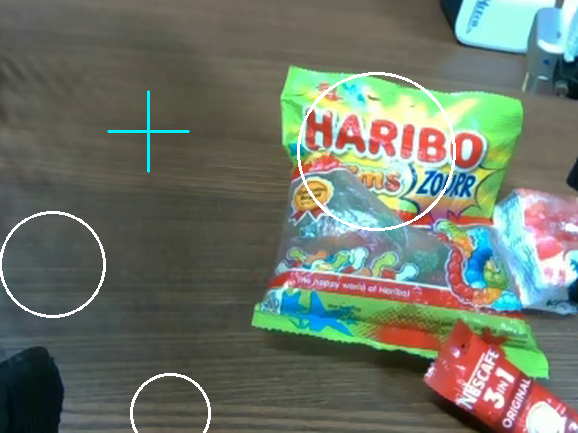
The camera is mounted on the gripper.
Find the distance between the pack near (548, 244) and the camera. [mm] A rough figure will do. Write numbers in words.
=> Two hundred sixty-six millimetres
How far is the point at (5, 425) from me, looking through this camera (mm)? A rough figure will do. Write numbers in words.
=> Eighty-two millimetres
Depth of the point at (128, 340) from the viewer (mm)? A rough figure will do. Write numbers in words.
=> Two hundred thirty-five millimetres
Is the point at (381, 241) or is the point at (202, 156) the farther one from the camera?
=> The point at (202, 156)
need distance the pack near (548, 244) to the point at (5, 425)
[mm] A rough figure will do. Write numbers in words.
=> Two hundred sixty millimetres
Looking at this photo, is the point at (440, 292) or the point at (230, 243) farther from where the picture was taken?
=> The point at (230, 243)
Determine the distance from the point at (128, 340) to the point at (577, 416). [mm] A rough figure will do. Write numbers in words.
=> Two hundred one millimetres
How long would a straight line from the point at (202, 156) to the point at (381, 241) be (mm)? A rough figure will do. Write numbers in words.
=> One hundred twenty-nine millimetres
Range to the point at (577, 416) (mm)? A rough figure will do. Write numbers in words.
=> Two hundred eighteen millimetres
